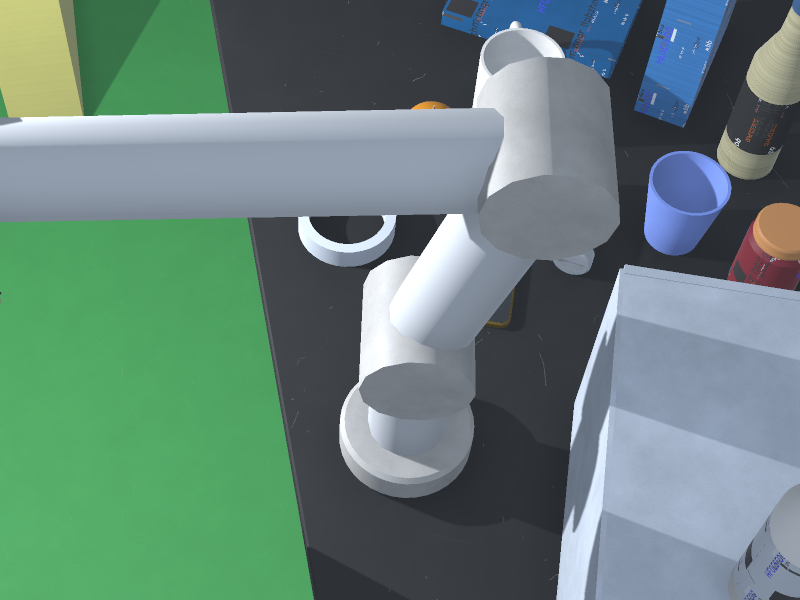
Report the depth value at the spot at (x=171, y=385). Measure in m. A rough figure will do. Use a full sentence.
The estimated depth of the spot at (x=171, y=385) from the camera is 2.1 metres.
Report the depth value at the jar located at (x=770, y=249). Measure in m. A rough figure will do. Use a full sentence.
The estimated depth of the jar located at (x=770, y=249) from the camera is 1.2 metres.
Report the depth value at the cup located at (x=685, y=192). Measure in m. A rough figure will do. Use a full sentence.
The estimated depth of the cup located at (x=685, y=192) from the camera is 1.3 metres.
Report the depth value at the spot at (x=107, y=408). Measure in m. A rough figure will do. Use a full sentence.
The estimated depth of the spot at (x=107, y=408) from the camera is 2.1 metres.
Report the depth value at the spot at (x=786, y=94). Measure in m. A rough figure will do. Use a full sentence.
The estimated depth of the spot at (x=786, y=94) from the camera is 1.3 metres.
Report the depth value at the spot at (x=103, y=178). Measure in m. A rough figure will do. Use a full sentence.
The estimated depth of the spot at (x=103, y=178) from the camera is 0.8 metres.
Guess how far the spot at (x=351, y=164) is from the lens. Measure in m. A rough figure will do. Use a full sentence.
The camera's distance to the spot at (x=351, y=164) comes out to 0.8 metres.
